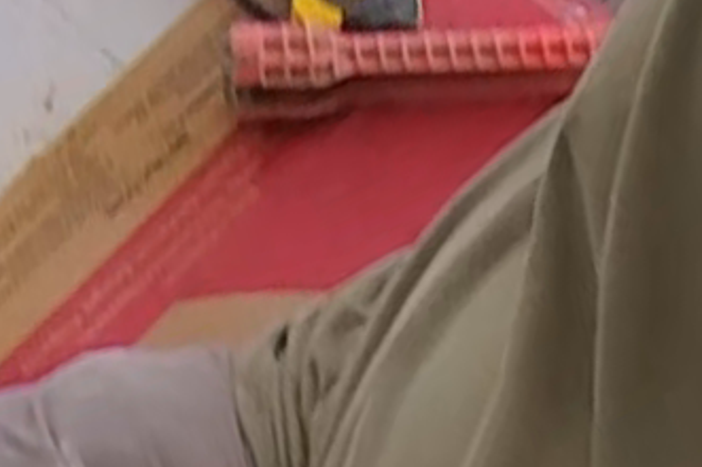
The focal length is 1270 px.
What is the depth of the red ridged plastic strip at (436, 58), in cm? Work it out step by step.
Endpoints: (229, 56), (594, 56)
True size ≈ 20.1 cm
Apparent size = 594 − 229 = 365 px
Depth = focal length × true size / apparent size = 1270 × 20.1 / 365 = 69.9 cm
